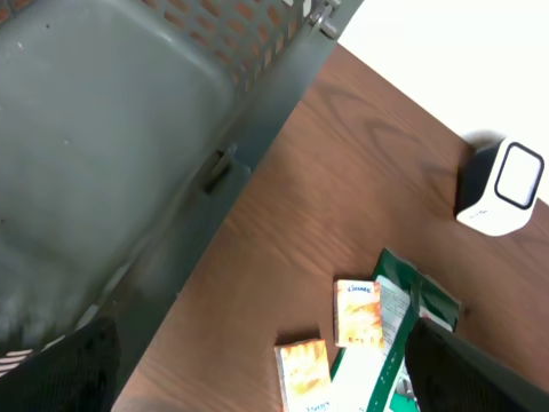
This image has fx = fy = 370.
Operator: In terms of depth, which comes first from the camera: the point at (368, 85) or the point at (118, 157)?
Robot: That would be the point at (118, 157).
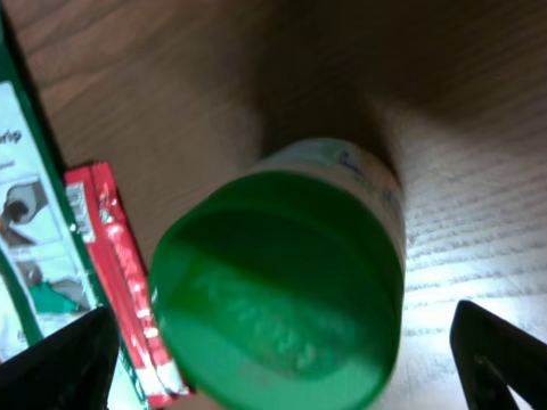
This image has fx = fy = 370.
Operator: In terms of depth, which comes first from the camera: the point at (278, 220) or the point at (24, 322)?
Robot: That would be the point at (278, 220).
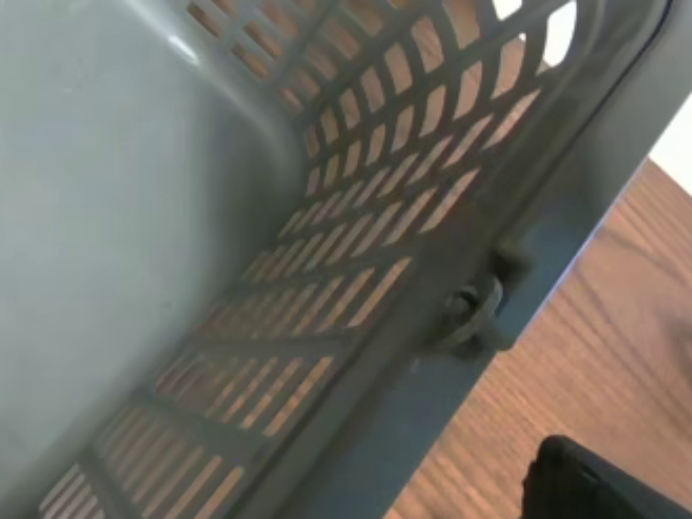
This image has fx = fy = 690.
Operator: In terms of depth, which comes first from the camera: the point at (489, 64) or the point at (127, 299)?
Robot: That would be the point at (489, 64).
